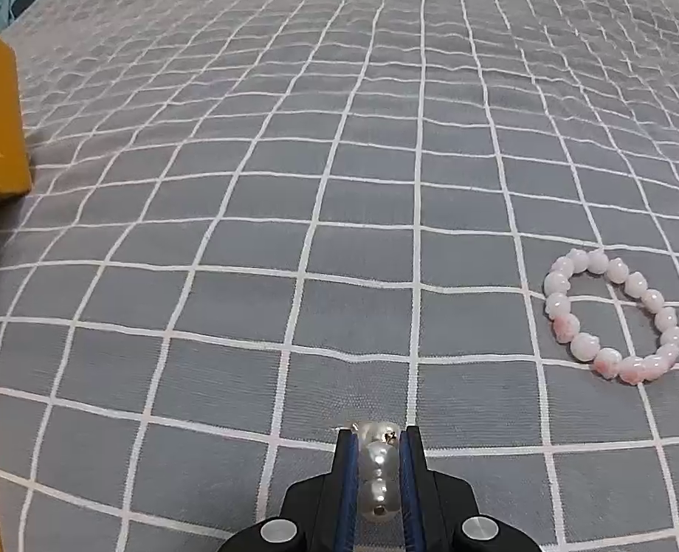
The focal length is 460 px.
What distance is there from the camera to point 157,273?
200 mm

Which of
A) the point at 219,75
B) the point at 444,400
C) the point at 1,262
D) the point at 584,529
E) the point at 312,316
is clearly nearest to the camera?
the point at 584,529

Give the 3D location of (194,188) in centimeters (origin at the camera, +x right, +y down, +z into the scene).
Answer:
(-8.1, -5.0, 24.4)

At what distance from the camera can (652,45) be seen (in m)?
0.476

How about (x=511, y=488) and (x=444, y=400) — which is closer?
(x=511, y=488)

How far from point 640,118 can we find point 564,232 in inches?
8.67

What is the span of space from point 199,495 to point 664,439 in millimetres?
175

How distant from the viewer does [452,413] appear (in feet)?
0.497

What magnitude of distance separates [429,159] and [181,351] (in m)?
0.174

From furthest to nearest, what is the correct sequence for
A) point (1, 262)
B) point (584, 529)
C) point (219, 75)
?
point (219, 75), point (1, 262), point (584, 529)

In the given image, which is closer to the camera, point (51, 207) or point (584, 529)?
point (584, 529)

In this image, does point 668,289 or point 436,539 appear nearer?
point 436,539

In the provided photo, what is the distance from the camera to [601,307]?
183 millimetres

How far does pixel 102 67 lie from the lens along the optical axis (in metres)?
0.420

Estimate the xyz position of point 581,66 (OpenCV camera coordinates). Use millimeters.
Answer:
(242, -227, 386)

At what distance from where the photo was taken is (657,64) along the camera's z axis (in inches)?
16.87

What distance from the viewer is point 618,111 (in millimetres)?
327

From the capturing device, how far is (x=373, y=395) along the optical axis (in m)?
0.159

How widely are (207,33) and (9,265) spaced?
35.3 centimetres

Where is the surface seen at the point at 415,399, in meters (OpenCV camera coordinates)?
(0.027, 0.044, 0.157)

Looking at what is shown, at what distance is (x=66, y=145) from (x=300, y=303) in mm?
264

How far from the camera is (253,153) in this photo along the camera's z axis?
10.41 inches

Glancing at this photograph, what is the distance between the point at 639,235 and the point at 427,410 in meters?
0.169
